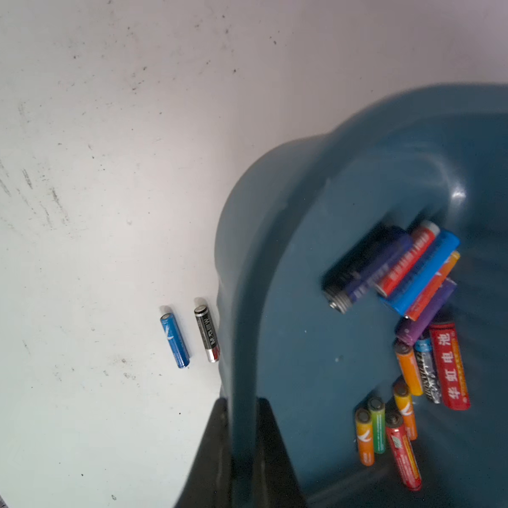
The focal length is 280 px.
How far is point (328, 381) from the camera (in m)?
0.18
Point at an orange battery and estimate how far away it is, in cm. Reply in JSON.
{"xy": [405, 355], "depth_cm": 18.2}
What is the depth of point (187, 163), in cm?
18.6
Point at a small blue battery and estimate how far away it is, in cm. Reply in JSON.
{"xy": [168, 320], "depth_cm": 22.1}
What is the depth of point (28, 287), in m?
0.25
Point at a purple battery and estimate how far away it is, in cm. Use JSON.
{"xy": [410, 329], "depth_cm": 17.3}
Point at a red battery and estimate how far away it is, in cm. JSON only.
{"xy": [442, 329], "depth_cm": 17.4}
